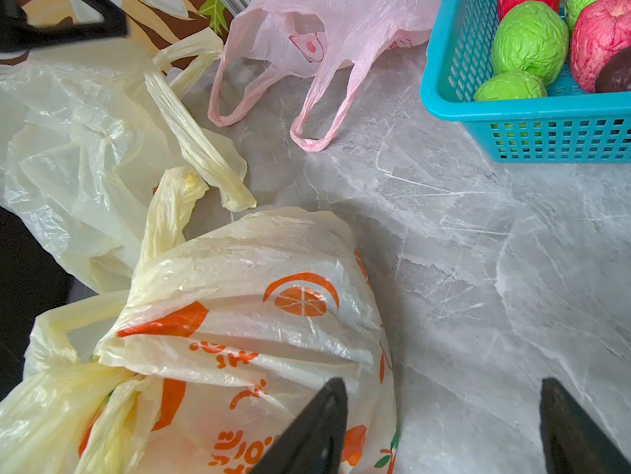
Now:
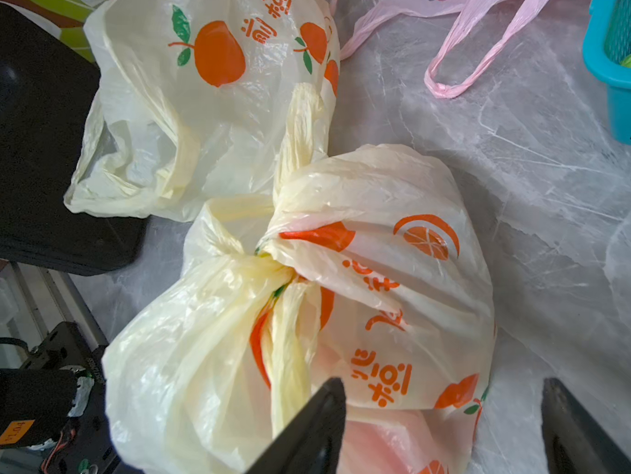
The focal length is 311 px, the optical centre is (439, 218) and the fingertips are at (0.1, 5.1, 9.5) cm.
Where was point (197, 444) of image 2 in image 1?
out of view
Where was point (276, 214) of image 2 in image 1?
[123, 311]
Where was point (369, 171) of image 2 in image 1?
[234, 243]
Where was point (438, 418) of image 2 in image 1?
out of view
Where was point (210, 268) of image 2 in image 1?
[23, 389]
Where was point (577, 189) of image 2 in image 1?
[466, 212]
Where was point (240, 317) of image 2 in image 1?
[48, 436]
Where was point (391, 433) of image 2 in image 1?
out of view
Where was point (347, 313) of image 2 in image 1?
[205, 397]
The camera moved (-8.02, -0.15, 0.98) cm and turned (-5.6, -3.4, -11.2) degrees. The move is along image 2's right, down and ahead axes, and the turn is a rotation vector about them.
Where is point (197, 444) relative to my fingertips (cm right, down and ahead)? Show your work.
Same point in image 1: out of view, so can't triangulate
Depth by eye ≈ 14.0 cm
Right of the camera ≈ -10.9 cm
Down from the camera ≈ 9.5 cm
Offset = (right, down, depth) − fingertips = (-10.9, 9.5, 14.0) − (0.1, 5.1, 9.5) = (-11.0, 4.4, 4.5) cm
Would closing now pinch that exact spot? no
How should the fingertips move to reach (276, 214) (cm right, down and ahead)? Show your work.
Same point in image 1: (123, 311)
Lens distortion: small
With the camera's turn undone = (123, 311) rotated by (5.6, 3.4, 11.2) degrees = (154, 218)
Parallax in x = 154 − 276 = -122 px
Pixels from centre = 154 − 439 = -285 px
Depth = (focal length × move right − pixels from centre × move ahead) ÷ parallax = (311 × (-8.02) − (-285) × 0.98) ÷ (-122) = (-2494.22 − (-279.3)) ÷ (-122) = -2214.92 ÷ (-122) = 18.2 cm
Right of the camera = (x − centre x) × depth ÷ focal length = (276 − 439) × 18.2 ÷ 311 = -9.5 cm
Down from the camera = (y − centre y) × depth ÷ focal length = (214 − 218) × 18.2 ÷ 311 = -0.2 cm
Offset = (right, down, depth) − fingertips = (-9.5, -0.2, 18.2) − (0.1, 5.1, 9.5) = (-9.6, -5.3, 8.7) cm
Would closing now pinch that exact spot? no
